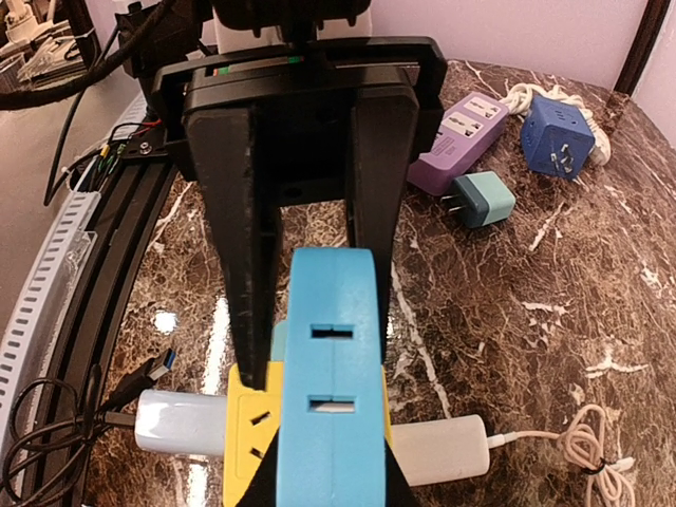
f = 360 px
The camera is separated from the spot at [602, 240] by 10.8 inches.
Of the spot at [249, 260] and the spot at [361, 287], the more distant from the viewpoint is the spot at [249, 260].
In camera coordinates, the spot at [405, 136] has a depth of 3.9 inches.
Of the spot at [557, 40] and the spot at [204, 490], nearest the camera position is the spot at [204, 490].
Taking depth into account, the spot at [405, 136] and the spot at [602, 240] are 11.6 inches apart.
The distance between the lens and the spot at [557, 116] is 11.3 inches.
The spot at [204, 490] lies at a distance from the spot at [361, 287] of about 7.4 inches.
